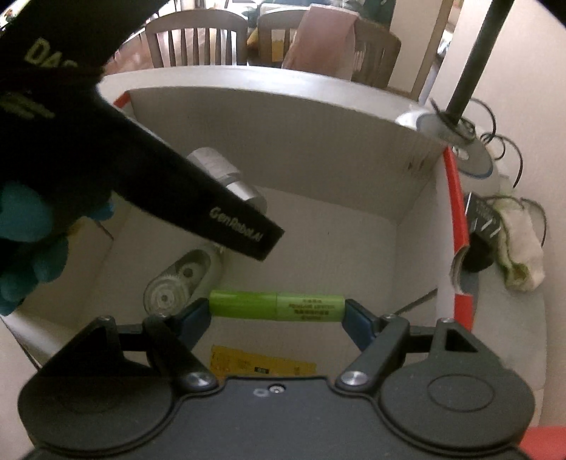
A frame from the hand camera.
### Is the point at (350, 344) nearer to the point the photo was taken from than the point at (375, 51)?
yes

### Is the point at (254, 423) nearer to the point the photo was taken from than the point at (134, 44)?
yes

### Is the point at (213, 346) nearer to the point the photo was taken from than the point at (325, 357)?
yes

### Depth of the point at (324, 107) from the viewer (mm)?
160 mm

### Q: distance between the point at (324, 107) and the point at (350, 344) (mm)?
169 mm

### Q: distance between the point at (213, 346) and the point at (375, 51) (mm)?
835 mm

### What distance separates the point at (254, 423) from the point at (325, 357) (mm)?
146 mm

